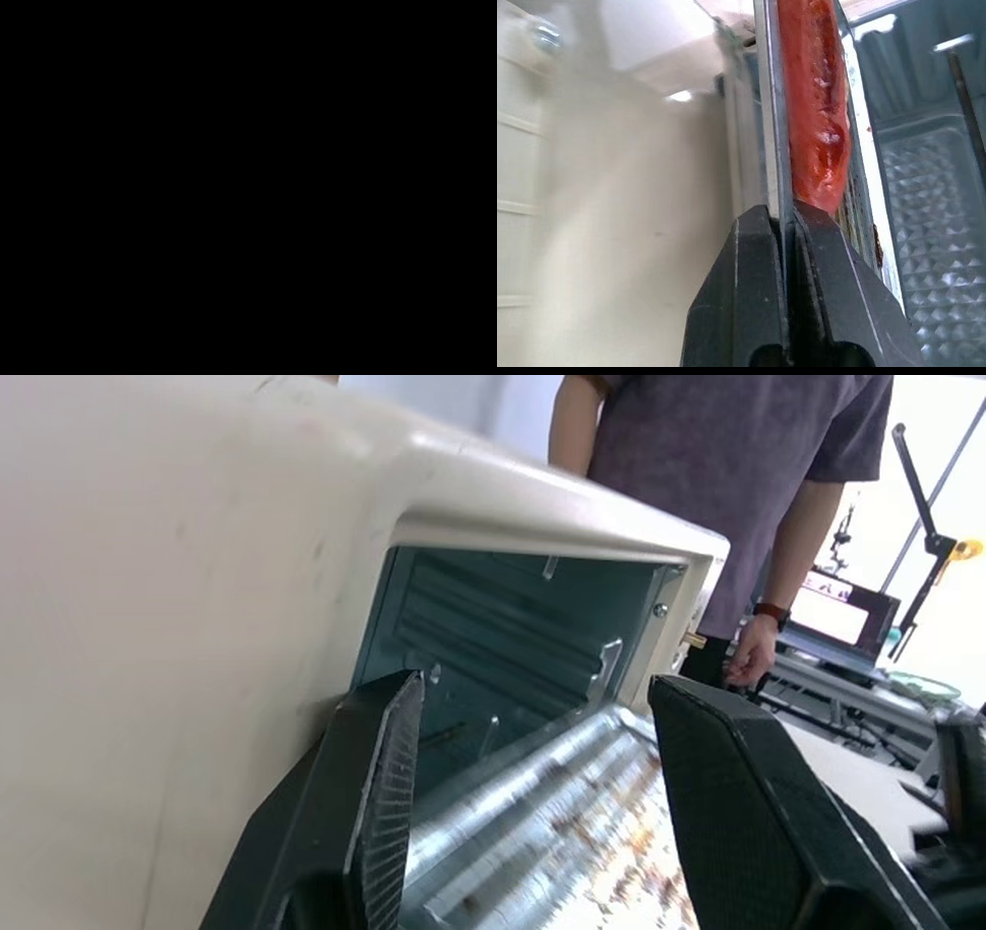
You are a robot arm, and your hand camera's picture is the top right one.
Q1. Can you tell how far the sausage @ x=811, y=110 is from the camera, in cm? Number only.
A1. 10.5

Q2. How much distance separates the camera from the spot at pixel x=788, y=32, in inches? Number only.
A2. 4.3

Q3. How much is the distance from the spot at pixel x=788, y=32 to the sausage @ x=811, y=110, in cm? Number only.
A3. 2.3

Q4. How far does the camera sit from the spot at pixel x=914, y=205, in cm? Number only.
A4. 39.3

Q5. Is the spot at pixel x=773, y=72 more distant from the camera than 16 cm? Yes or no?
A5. no

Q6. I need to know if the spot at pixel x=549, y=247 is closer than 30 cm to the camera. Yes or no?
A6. yes

